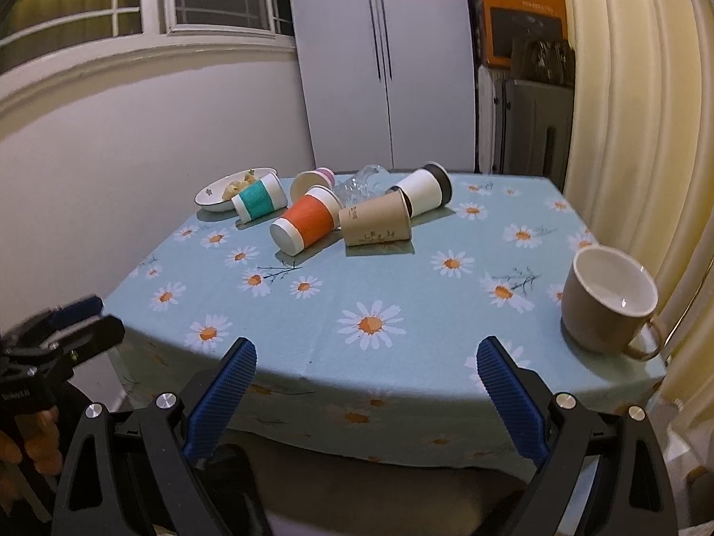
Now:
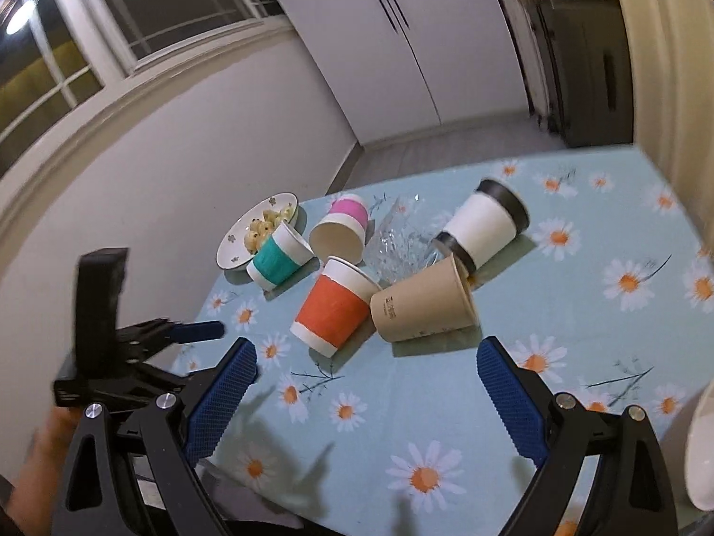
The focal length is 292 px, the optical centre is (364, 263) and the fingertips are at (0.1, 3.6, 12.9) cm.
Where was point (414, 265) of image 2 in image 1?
[372, 197]
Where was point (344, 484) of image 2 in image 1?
[298, 333]
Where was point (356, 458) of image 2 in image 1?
[310, 315]
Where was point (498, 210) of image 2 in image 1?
[433, 179]
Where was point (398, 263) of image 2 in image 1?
[360, 196]
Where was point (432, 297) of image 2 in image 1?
[385, 210]
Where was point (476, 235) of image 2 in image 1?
[416, 191]
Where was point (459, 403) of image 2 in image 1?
[397, 280]
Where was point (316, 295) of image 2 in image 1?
[299, 204]
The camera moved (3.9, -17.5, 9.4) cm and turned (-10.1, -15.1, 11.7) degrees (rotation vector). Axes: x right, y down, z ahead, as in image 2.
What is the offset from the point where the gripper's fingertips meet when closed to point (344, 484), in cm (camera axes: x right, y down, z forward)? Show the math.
Same point in image 1: (298, 333)
Lens distortion: too large to triangulate
Estimated depth ≈ 20.7 cm
Right of the camera ≈ -1.8 cm
Down from the camera ≈ 19.9 cm
From the fingertips = (right, down, depth) - fingertips = (-1.8, 19.9, 20.7) - (0.1, 3.6, 12.9) = (-1.9, 16.3, 7.8) cm
Between the fingers? no
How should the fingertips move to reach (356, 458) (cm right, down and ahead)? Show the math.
Same point in image 1: (310, 315)
Lens distortion: too large to triangulate
Estimated depth ≈ 22.1 cm
Right of the camera ≈ -0.7 cm
Down from the camera ≈ 17.6 cm
From the fingertips = (right, down, depth) - fingertips = (-0.7, 17.6, 22.1) - (0.1, 3.6, 12.9) = (-0.8, 14.0, 9.2) cm
Between the fingers? no
